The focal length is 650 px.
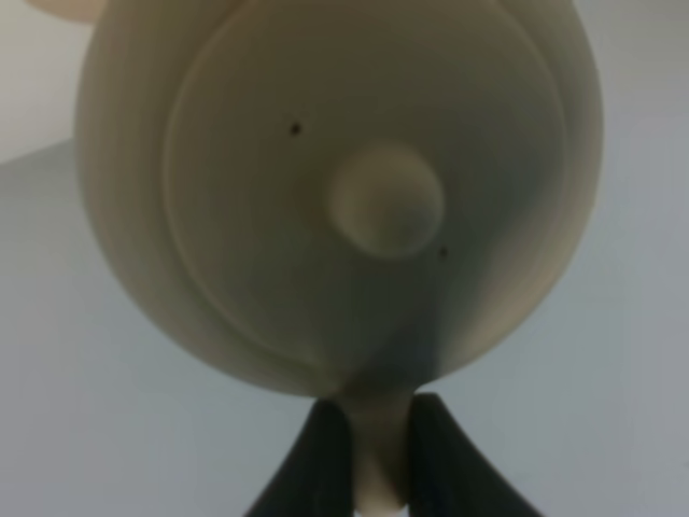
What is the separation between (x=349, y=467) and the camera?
4.05 inches

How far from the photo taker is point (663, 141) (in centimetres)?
38.7

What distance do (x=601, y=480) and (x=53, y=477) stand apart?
407 mm

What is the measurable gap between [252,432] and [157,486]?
3.31 inches

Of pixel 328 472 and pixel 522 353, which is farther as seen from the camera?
pixel 522 353

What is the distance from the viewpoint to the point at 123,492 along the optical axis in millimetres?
502

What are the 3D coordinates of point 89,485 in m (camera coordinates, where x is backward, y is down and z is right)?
(-0.502, 0.170, -0.193)

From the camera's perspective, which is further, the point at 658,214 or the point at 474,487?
the point at 658,214

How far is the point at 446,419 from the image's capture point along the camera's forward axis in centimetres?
10.3

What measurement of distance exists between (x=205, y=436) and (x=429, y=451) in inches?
17.12

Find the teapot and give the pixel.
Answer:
(268, 130)

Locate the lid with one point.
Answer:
[248, 270]

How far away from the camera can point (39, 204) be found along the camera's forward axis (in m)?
0.485

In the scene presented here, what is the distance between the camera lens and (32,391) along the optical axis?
0.501 m

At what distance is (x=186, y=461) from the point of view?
50.0cm

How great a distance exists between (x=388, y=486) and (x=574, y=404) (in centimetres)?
38.2

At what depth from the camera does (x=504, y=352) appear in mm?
450

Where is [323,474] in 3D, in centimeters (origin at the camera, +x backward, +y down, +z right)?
(-8.9, 2.9, -0.3)
